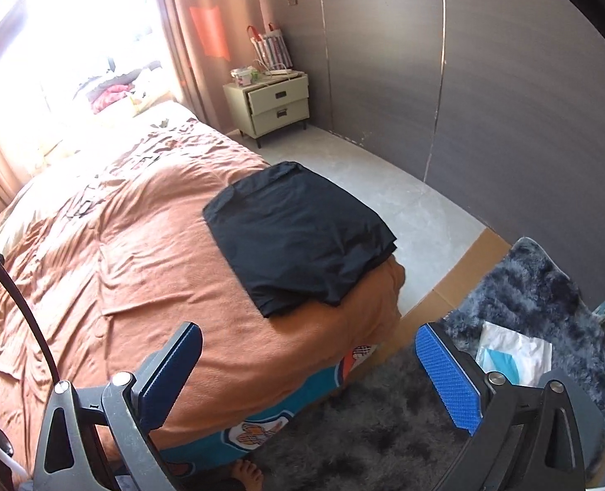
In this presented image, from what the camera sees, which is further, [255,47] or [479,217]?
[255,47]

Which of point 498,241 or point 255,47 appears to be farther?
point 255,47

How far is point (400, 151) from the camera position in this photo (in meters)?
1.403

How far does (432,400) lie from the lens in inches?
23.44

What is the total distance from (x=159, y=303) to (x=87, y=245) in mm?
368

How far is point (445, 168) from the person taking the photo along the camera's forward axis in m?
1.203

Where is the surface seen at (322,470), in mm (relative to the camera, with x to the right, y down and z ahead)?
(49, 594, 510)

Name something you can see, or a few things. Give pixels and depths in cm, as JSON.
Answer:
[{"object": "white packet", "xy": [515, 357], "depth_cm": 60.1}, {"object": "shaggy grey rug", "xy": [532, 303], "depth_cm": 71.5}]

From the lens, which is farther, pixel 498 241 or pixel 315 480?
pixel 498 241

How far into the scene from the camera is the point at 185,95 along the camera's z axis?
4.893ft

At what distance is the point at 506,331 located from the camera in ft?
2.225

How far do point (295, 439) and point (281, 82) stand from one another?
189.9 centimetres

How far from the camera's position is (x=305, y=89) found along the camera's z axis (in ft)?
5.505

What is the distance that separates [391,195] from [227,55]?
1.522m

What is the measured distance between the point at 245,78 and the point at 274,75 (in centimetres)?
25.0

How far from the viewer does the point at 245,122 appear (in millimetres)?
1669

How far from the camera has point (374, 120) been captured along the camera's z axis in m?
1.433

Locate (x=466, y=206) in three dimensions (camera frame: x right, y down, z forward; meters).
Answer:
(0.865, -0.214, 1.202)
